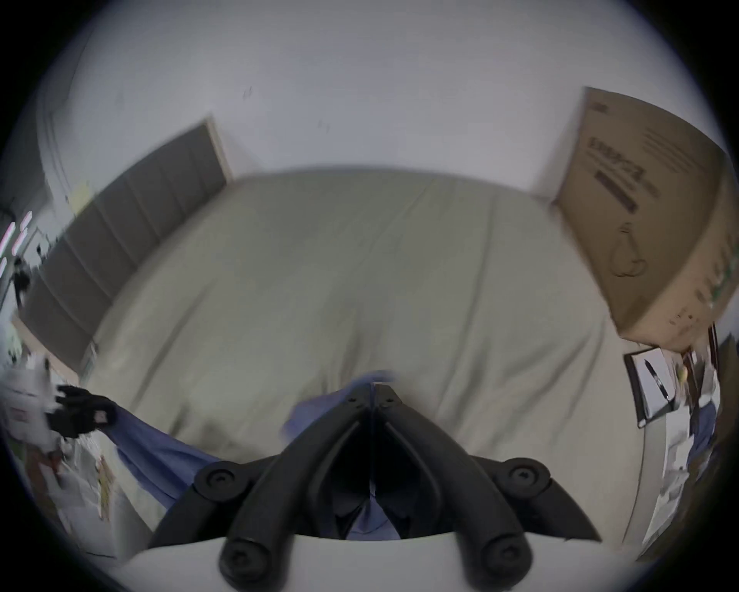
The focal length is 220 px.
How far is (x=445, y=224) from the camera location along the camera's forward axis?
0.477 meters

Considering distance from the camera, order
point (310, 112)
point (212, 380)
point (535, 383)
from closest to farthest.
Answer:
point (535, 383) < point (212, 380) < point (310, 112)

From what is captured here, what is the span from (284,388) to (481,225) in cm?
53.5

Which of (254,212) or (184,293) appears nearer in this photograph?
(184,293)

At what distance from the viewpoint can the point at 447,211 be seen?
0.515m

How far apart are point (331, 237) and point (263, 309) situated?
0.212 m

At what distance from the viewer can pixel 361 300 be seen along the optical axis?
358mm

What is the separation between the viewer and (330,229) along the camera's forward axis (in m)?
0.488

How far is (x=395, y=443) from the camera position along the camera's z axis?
0.069 metres

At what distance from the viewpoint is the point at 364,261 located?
0.413 m

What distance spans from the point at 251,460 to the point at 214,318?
26.8 cm

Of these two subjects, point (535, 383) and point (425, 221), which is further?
point (425, 221)

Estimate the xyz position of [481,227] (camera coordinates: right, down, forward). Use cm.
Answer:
(26.9, -16.4, 46.6)

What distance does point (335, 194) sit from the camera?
59.9cm

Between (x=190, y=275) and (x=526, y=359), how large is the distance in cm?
73.3

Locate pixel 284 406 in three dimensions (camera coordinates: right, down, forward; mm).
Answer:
(-115, 149, 258)

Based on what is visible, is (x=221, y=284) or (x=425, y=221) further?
(x=425, y=221)

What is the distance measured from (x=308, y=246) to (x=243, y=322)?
0.207 meters

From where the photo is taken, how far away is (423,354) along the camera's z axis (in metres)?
0.293

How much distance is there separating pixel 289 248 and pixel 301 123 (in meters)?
0.603

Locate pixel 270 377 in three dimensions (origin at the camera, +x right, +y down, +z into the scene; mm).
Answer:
(-145, 117, 285)

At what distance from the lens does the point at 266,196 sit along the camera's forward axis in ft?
2.150

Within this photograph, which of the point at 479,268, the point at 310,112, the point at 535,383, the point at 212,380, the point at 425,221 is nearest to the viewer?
the point at 535,383
